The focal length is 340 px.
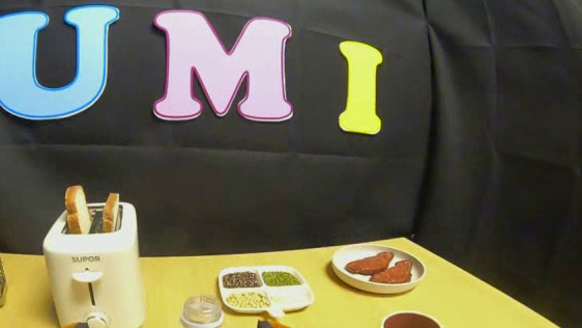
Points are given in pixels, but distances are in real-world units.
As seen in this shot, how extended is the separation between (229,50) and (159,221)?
0.514 meters

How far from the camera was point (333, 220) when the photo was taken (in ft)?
3.241

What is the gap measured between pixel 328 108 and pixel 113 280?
0.741 metres

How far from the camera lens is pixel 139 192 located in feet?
2.386

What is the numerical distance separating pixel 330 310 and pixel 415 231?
0.732m

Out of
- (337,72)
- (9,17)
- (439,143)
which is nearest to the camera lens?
(9,17)

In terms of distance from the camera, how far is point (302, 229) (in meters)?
0.942

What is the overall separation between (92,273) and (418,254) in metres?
0.776

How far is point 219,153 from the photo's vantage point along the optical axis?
2.646ft

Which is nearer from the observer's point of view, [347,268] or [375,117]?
[347,268]

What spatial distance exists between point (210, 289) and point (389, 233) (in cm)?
69.8

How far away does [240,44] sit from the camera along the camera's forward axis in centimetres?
80.3

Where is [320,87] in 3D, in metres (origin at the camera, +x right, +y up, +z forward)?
(0.091, 0.237, 0.919)

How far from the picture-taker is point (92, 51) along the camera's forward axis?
64.1 centimetres

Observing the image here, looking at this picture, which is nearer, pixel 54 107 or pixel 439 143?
pixel 54 107

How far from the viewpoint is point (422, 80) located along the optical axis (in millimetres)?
1109

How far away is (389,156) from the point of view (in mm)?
1060

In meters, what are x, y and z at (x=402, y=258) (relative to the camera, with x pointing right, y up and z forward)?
(0.282, -0.245, 0.762)

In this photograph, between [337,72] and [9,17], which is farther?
[337,72]

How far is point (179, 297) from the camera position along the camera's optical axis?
0.564 meters

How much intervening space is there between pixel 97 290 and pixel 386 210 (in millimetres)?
913

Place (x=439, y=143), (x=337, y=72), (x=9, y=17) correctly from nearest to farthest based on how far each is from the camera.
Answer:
(x=9, y=17), (x=337, y=72), (x=439, y=143)

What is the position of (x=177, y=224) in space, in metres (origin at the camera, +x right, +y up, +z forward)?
(-0.271, -0.169, 0.778)
